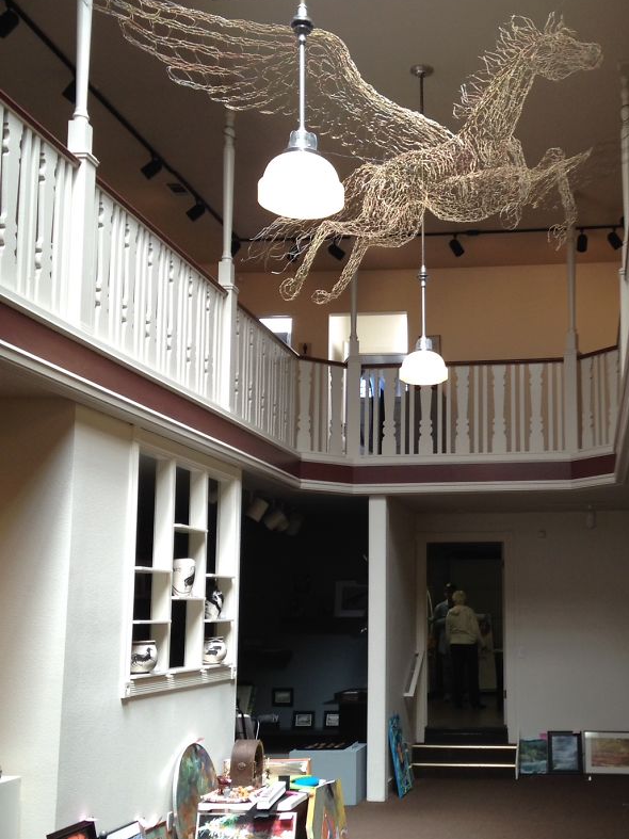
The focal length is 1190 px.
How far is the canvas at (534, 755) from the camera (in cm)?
1315.8
